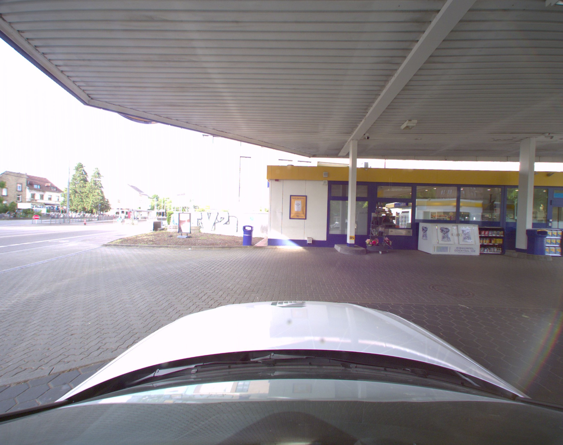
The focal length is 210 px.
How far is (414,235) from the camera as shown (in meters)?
9.25

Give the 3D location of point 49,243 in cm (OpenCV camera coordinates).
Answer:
(-1388, 130, 1237)

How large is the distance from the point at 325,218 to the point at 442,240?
4.58m

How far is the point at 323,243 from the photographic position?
9360 mm

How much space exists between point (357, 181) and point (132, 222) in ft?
116

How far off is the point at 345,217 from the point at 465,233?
4.52m

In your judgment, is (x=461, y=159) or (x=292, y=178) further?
(x=461, y=159)

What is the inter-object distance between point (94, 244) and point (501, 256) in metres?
19.9

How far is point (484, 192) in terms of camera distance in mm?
11072

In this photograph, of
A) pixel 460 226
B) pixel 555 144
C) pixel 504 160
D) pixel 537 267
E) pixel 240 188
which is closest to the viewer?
pixel 537 267

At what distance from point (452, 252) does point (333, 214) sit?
188 inches

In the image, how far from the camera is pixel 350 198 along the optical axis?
8333 millimetres

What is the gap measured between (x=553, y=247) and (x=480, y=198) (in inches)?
227

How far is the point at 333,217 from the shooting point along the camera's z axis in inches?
370

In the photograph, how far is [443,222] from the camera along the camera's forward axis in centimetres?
891

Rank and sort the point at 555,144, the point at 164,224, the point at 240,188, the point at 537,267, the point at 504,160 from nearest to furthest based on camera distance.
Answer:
the point at 537,267 → the point at 555,144 → the point at 504,160 → the point at 164,224 → the point at 240,188

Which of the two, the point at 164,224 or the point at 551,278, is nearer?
the point at 551,278

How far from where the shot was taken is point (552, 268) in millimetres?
6444

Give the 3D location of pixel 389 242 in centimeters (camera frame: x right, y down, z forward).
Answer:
(440, 89, 889)

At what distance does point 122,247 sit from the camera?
413 inches

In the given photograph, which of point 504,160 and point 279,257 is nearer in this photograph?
point 279,257

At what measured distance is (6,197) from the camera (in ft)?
188

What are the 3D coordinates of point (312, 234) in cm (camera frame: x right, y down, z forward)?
(119, 57, 934)
